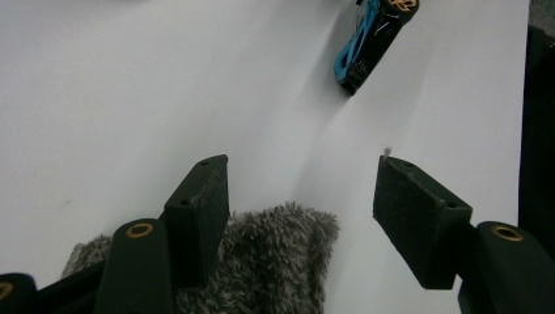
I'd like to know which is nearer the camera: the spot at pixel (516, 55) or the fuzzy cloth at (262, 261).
fuzzy cloth at (262, 261)
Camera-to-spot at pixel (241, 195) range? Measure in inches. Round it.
7
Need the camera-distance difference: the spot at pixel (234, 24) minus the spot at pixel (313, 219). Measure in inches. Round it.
4
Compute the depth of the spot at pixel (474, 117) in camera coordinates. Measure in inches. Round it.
8
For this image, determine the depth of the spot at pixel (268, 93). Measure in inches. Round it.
8
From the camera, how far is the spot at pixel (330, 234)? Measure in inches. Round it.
5
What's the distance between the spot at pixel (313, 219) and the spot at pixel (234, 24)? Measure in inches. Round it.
7
